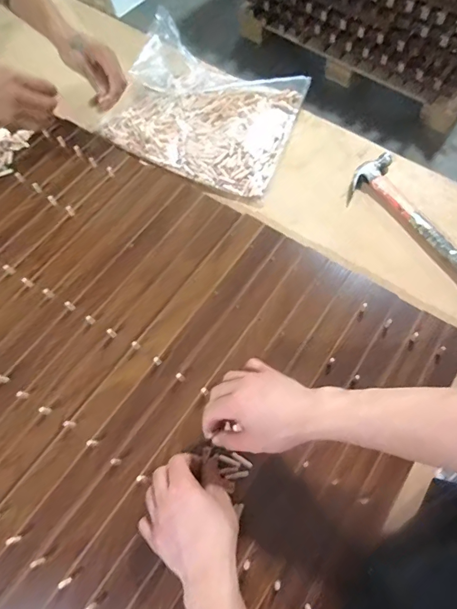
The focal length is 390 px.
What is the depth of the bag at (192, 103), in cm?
71.3
